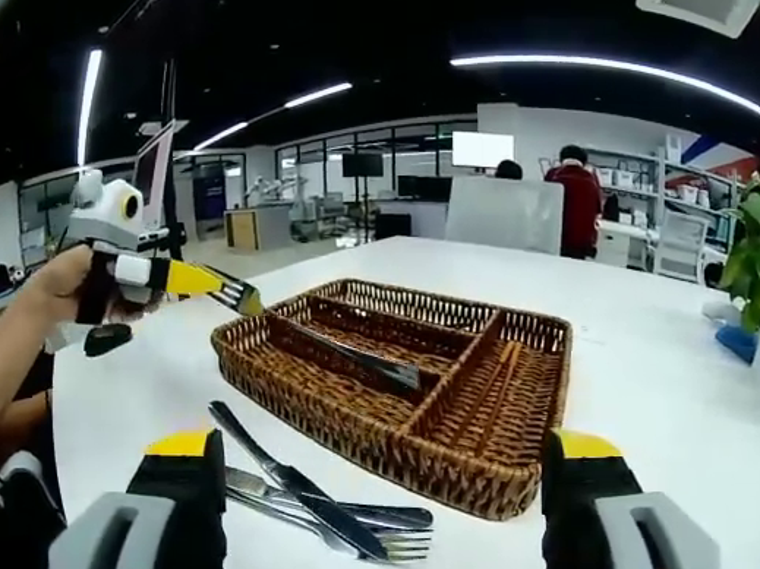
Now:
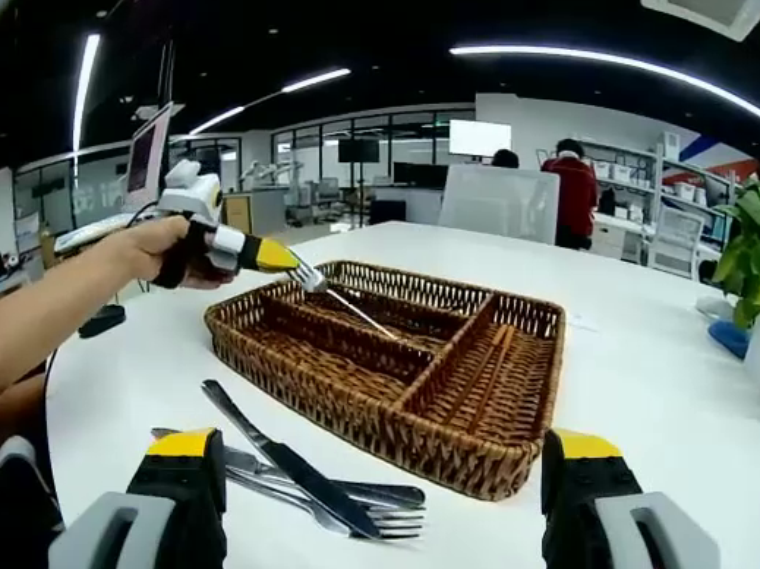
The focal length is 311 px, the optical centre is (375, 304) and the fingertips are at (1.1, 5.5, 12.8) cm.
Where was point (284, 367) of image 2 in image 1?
[291, 390]
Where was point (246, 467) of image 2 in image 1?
[254, 489]
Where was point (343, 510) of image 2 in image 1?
[351, 531]
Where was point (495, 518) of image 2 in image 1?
[502, 538]
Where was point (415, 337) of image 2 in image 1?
[421, 356]
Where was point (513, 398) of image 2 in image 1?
[521, 416]
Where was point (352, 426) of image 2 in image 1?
[359, 449]
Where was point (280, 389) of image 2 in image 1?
[287, 411]
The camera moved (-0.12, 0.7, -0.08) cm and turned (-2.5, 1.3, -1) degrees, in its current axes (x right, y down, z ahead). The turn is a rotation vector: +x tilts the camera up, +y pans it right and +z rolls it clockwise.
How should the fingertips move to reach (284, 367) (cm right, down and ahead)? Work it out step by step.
In image 1: (291, 390)
Lens distortion: small
With the camera's turn undone = (291, 390) rotated by (2.5, -1.3, 1) degrees = (283, 375)
Disparity in y = 375 - 367 = 8 px, too small to triangulate
Estimated depth ≈ 23.7 cm
Right of the camera ≈ -7.2 cm
Down from the camera ≈ 5.1 cm
From the fingertips = (right, down, depth) - fingertips = (-7.2, 5.1, 23.7) - (1.1, 5.5, 12.8) = (-8.3, -0.4, 10.9) cm
If I closed now, would that point be between the fingertips? no
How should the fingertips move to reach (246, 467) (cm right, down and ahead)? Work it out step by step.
In image 1: (254, 489)
Lens distortion: too large to triangulate
Estimated depth ≈ 18.6 cm
Right of the camera ≈ -9.2 cm
Down from the camera ≈ 11.7 cm
From the fingertips = (right, down, depth) - fingertips = (-9.2, 11.7, 18.6) - (1.1, 5.5, 12.8) = (-10.3, 6.2, 5.8) cm
If I closed now, would that point be between the fingertips? no
